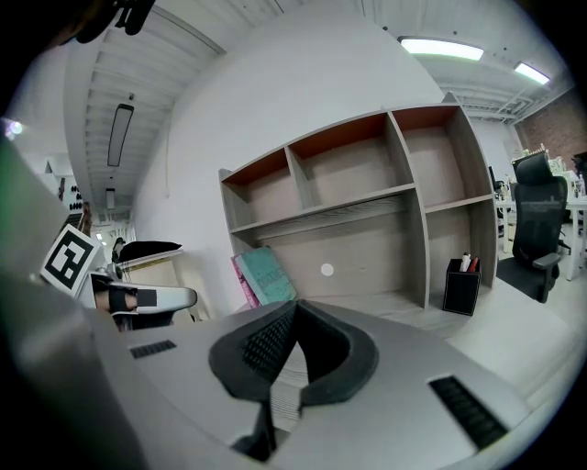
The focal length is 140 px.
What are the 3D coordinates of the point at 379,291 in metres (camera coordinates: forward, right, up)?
(0.440, 0.302, -0.213)

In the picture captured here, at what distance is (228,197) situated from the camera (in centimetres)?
52.4

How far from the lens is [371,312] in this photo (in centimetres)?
35.1

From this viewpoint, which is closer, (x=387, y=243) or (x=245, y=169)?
(x=387, y=243)

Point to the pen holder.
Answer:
[459,286]

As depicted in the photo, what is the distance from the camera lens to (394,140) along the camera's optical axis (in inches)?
11.28

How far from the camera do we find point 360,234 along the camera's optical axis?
44.6 centimetres

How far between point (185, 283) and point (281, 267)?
1108 millimetres

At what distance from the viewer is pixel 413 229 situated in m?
0.327

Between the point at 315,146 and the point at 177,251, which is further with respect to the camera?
the point at 177,251

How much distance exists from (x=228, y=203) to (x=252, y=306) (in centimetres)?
41.3

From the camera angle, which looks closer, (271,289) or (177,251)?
(271,289)

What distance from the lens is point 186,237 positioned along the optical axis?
0.905 metres

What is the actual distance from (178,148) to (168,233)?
2.659 feet

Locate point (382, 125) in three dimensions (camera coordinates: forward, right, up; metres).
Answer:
(0.311, 0.255, 0.322)

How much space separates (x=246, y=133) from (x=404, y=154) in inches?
26.59

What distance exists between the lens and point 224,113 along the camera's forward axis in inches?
24.72

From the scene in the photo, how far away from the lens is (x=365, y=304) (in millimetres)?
400
